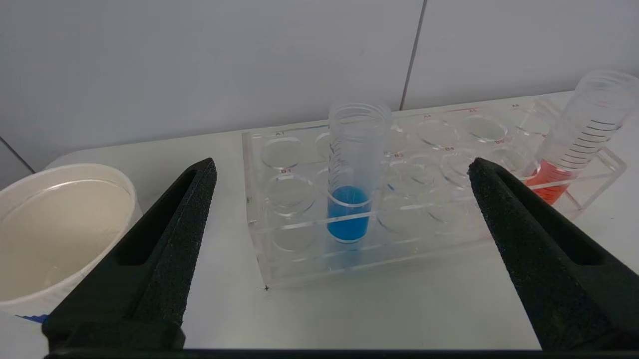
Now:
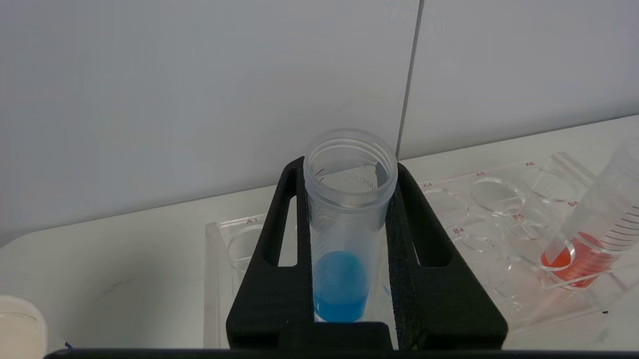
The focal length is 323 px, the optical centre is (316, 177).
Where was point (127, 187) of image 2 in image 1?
[160, 117]
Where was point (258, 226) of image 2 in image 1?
[283, 139]
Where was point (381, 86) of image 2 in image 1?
[391, 36]
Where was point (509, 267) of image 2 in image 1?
hidden
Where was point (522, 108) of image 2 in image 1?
[517, 68]
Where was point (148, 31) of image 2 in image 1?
out of view
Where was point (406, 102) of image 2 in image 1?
[412, 53]
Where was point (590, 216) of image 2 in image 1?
[556, 136]
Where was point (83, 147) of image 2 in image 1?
[127, 75]
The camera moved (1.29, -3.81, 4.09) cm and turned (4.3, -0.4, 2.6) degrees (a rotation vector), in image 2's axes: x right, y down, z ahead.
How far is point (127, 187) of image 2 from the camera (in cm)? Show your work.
In image 1: (160, 117)
Lens distortion: small
Without the rotation = (160, 117) rotated by (-4.3, 0.4, -2.6) degrees = (162, 149)
Shift in y = 149 - 187 = -38 px
Pixels from centre = 149 - 177 = -28 px
Depth = (focal length * move down - pixels from centre * move ahead) / shift = (323 * (-3.81) - (-28) * 4.09) / (-38) = (-1230.63 - (-114.52)) / (-38) = -1116.11 / (-38) = 29.4 cm
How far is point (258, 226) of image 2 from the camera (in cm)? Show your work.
In image 1: (283, 139)
Lens distortion: small
Without the rotation = (283, 139) rotated by (-4.3, 0.4, -2.6) degrees = (284, 165)
Shift in y = 165 - 226 = -61 px
Pixels from centre = 165 - 177 = -12 px
Depth = (focal length * move down - pixels from centre * move ahead) / shift = (323 * (-3.81) - (-12) * 4.09) / (-61) = (-1230.63 - (-49.08)) / (-61) = -1181.55 / (-61) = 19.4 cm
